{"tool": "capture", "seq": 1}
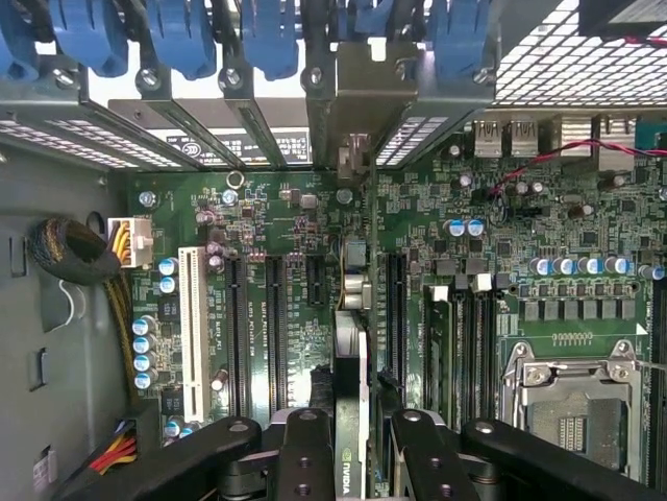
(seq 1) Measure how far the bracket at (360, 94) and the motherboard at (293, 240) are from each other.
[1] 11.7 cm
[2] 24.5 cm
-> 1
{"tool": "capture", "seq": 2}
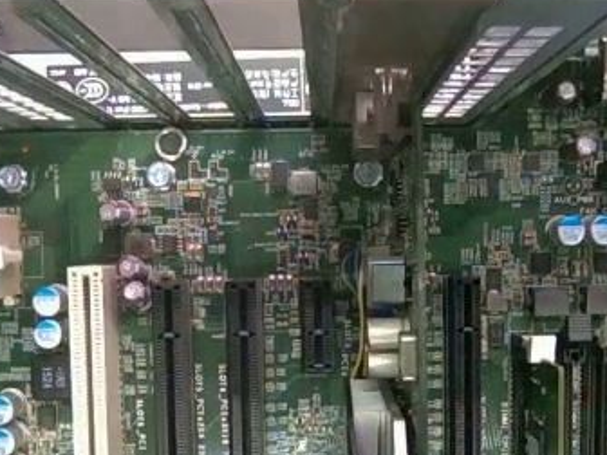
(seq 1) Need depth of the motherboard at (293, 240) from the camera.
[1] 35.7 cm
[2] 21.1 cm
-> 2
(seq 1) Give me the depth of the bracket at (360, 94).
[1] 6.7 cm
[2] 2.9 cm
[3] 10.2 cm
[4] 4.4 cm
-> 3
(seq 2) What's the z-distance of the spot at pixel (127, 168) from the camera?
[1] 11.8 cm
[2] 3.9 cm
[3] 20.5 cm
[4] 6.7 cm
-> 3
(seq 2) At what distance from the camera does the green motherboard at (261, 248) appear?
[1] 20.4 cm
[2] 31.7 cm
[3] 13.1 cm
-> 1
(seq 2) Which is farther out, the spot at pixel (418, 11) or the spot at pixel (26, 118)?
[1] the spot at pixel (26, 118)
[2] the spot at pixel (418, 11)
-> 1
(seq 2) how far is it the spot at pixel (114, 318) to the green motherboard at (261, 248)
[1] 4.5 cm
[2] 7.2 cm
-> 1
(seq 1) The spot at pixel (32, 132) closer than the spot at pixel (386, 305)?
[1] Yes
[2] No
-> 1
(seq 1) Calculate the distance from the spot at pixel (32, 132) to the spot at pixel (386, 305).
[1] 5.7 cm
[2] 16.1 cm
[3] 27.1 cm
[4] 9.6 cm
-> 2
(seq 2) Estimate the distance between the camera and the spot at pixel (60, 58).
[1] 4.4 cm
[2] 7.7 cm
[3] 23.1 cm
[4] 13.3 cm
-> 4
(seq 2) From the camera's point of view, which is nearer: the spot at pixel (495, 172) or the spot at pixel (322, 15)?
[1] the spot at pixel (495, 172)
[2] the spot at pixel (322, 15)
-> 2
